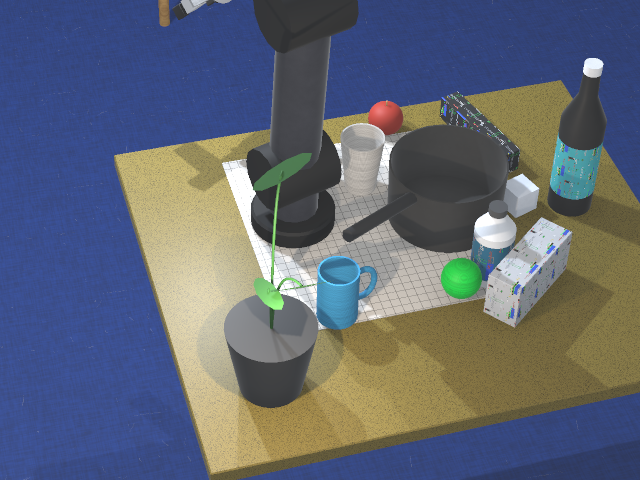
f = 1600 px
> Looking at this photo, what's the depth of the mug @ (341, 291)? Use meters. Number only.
2.48
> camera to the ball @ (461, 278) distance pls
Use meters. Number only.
2.55
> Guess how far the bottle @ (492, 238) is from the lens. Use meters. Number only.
2.54
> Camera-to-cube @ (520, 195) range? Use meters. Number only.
2.72
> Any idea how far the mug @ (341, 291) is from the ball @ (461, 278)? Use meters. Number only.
0.21
